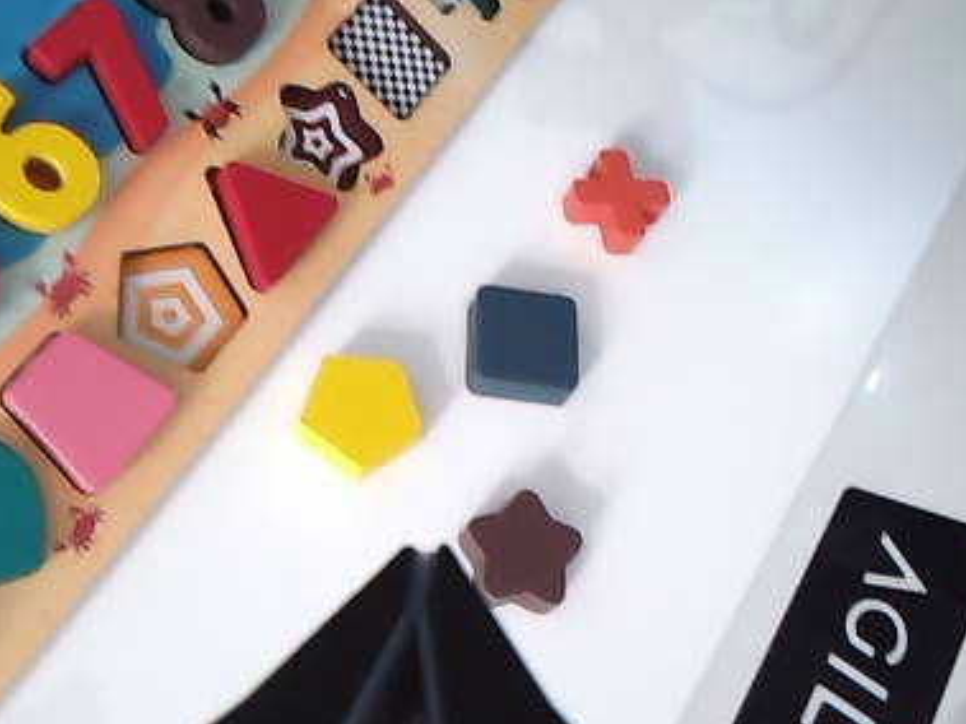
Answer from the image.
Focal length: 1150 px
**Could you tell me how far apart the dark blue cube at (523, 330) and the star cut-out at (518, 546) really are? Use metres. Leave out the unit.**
0.080

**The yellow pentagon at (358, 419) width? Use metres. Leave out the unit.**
0.039

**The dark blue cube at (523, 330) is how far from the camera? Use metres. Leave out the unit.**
0.415

